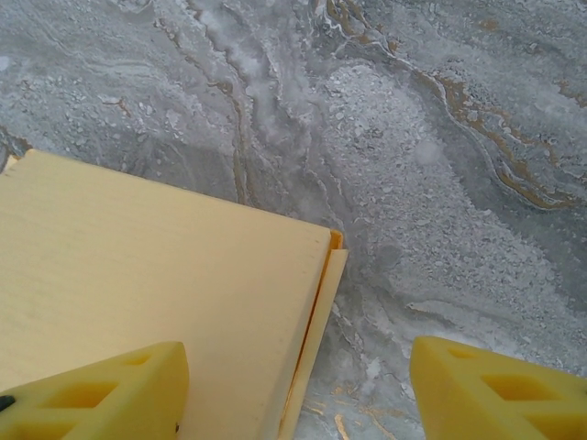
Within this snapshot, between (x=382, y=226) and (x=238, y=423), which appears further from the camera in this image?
(x=382, y=226)

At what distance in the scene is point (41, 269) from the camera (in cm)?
12.1

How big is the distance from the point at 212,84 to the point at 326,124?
0.226 feet

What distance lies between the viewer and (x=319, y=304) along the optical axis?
0.424 ft

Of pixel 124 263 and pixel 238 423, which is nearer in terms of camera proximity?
pixel 238 423

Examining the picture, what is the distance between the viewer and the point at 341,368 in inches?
6.53

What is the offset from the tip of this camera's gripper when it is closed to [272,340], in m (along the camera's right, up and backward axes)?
(-0.008, -0.001, -0.016)

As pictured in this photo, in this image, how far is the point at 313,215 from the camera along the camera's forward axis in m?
0.179

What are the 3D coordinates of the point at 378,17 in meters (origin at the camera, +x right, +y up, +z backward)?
(0.045, 0.109, -0.191)

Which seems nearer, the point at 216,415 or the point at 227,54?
the point at 216,415

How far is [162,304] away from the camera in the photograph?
11.4 centimetres

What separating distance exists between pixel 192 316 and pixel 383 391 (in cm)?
10.0

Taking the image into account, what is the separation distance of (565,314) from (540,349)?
1.9 centimetres

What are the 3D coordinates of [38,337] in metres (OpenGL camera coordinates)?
(-0.078, -0.036, -0.108)

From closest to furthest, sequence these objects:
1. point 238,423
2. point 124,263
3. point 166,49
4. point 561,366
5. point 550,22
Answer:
point 238,423 → point 124,263 → point 561,366 → point 550,22 → point 166,49

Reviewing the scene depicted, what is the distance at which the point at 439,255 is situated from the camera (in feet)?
0.549

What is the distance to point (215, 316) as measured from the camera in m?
0.113

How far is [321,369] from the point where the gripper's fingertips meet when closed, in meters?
0.082

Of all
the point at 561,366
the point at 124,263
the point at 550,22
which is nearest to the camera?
the point at 124,263

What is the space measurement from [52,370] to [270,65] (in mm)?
169

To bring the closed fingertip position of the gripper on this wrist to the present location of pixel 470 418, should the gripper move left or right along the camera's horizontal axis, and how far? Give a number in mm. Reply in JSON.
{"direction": "right", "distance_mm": 31}

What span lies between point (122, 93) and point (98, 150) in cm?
3.6

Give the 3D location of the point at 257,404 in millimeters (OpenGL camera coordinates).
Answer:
(-11, -52, -100)

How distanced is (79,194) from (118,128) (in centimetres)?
7.6

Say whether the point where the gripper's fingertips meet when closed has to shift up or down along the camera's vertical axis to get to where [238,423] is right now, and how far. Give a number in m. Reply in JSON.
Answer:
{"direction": "down", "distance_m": 0.021}

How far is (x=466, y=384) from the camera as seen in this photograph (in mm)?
66

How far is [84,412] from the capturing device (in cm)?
6.0
